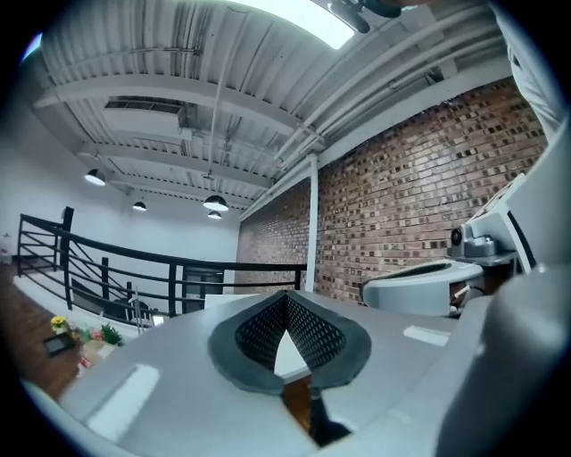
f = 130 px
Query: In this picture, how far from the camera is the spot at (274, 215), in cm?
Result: approx. 309.3 centimetres
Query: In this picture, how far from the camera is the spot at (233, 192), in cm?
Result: approx. 461.2 centimetres
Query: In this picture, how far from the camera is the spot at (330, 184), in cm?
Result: approx. 167.4 centimetres
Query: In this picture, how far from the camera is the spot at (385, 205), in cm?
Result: approx. 102.1 centimetres
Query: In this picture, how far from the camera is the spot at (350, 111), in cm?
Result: approx. 119.3 centimetres
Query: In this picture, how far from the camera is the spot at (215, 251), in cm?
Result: approx. 573.7 centimetres
